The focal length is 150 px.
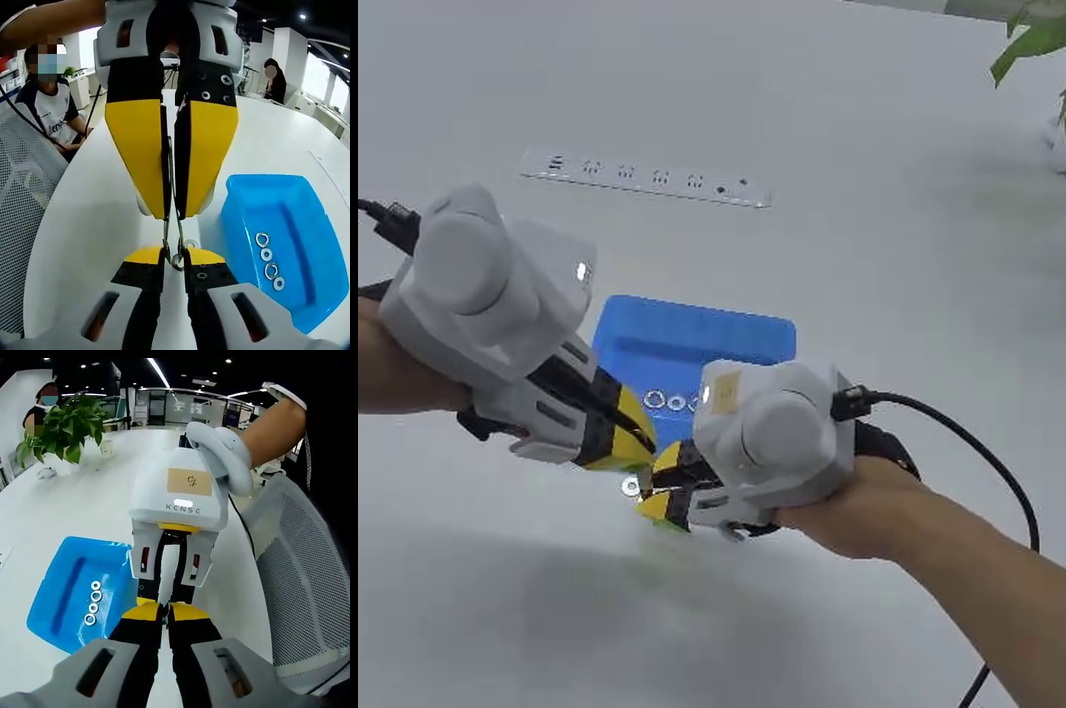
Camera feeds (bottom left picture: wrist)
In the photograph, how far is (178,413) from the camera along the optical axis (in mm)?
4440

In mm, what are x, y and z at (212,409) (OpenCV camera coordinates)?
(1428, -4379, 4066)

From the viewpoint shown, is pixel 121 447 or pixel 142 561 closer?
pixel 142 561

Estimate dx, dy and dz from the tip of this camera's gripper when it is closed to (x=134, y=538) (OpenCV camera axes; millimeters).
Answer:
(-36, -53, 36)

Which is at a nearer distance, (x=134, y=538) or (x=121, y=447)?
(x=134, y=538)

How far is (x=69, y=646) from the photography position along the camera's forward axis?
0.131 meters

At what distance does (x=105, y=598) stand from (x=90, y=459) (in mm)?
705

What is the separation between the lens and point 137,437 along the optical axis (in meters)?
1.027

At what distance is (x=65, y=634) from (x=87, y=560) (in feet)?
0.449

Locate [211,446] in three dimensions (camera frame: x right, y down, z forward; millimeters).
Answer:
(24, -55, 85)

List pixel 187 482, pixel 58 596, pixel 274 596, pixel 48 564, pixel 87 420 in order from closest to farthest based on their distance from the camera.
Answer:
1. pixel 187 482
2. pixel 58 596
3. pixel 48 564
4. pixel 274 596
5. pixel 87 420

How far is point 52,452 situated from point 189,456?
1.649 ft

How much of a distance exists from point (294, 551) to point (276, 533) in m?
0.073

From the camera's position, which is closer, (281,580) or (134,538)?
(134,538)

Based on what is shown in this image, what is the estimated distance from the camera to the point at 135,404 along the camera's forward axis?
4.192 metres

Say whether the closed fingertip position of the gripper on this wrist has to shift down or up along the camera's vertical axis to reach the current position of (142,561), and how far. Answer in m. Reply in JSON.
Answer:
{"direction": "up", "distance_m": 0.030}

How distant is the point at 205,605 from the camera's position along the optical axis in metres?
0.214

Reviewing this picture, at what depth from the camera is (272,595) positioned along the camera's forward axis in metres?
0.260

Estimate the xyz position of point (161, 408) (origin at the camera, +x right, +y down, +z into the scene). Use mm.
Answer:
(-405, -4640, 4361)

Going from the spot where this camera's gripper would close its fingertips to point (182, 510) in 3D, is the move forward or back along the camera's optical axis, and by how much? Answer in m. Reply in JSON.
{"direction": "back", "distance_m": 0.031}

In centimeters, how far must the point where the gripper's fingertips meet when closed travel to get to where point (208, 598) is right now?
12.9

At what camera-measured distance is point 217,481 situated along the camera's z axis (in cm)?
9.9

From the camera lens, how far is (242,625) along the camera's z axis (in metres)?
0.190

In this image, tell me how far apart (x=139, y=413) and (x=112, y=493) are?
617.7 cm

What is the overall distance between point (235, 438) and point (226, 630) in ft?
0.759

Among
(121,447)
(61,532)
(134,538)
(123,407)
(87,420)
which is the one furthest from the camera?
(123,407)

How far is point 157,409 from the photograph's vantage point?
14.402 ft
